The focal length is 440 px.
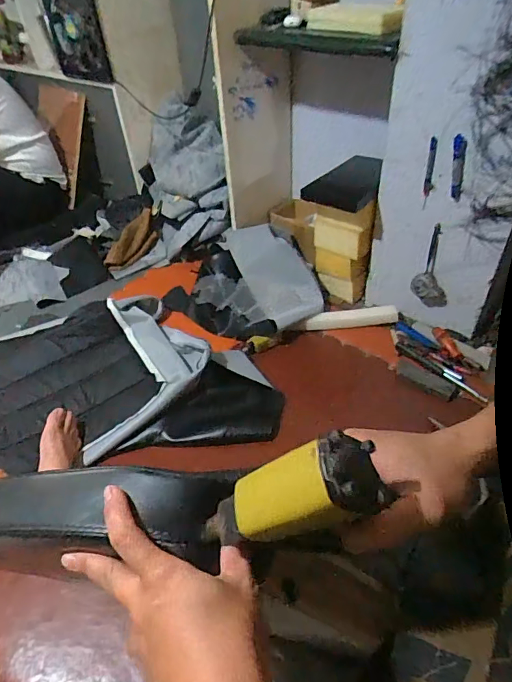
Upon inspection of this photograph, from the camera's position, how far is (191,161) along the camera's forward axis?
1.553m

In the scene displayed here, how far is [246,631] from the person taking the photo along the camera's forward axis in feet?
0.903

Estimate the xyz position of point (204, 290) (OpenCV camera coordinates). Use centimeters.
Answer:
(-15.3, -14.9, 131.6)

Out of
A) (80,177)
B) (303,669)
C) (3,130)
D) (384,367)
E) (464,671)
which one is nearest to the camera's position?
(464,671)

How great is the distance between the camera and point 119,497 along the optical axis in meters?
0.331

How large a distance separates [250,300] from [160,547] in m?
1.018

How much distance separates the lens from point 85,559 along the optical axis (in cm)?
34.6

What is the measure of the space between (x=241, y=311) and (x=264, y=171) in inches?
20.11

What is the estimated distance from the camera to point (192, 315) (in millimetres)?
1306

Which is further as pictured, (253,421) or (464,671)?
(253,421)

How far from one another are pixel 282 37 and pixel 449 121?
1.754ft

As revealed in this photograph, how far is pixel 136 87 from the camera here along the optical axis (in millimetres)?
1438

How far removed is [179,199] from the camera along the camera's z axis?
152.3 cm

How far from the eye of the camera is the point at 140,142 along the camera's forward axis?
160.1cm

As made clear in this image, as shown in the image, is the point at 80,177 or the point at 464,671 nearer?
the point at 464,671

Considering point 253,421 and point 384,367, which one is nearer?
point 253,421

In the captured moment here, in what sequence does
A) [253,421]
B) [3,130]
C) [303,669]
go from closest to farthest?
[303,669] < [253,421] < [3,130]

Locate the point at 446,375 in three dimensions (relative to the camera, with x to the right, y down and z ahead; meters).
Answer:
(0.469, 0.086, 1.097)

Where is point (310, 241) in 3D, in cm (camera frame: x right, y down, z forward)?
(17.0, -30.8, 138.1)

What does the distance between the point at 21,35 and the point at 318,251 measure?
152.2 centimetres

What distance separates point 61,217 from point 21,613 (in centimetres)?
136.6

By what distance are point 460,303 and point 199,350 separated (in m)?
0.706

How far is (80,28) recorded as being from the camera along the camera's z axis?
134.3cm
